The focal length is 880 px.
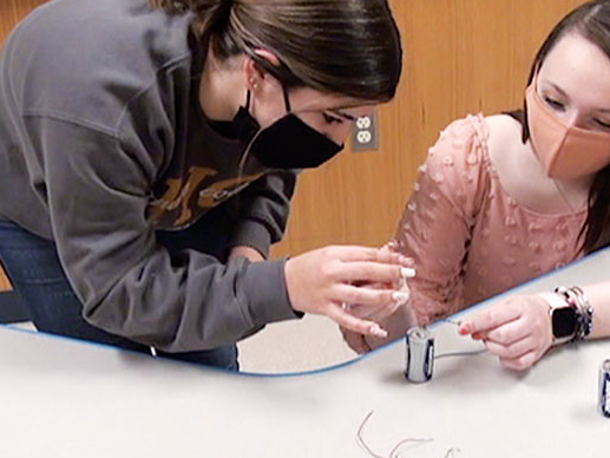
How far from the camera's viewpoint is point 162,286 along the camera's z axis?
3.41ft

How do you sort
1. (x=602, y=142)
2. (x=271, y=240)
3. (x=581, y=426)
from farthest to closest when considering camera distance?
(x=271, y=240), (x=602, y=142), (x=581, y=426)

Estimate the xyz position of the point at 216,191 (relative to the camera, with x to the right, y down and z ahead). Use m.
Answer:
(-0.13, -0.05, 1.27)

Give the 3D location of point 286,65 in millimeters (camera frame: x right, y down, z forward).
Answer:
(-21, -186, 1005)

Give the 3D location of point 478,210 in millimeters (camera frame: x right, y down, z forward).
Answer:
(268, -28, 1350)

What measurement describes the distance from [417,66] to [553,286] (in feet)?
4.51

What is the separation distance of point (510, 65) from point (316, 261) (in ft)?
5.38

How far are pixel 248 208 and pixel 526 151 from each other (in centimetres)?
44

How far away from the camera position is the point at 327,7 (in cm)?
98

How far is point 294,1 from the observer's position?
1.00 metres

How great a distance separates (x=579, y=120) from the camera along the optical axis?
1165 millimetres

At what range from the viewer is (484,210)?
135 cm

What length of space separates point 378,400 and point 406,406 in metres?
0.03

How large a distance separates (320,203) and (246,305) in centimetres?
158

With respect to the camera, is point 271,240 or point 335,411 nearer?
point 335,411

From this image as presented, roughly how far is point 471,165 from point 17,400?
0.72 metres

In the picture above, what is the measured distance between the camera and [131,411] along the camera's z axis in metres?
1.02

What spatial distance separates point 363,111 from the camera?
42.2 inches

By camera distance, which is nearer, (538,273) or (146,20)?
(146,20)

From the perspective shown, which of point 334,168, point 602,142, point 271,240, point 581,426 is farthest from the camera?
point 334,168

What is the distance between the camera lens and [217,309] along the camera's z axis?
1.04m

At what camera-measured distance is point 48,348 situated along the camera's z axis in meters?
1.13
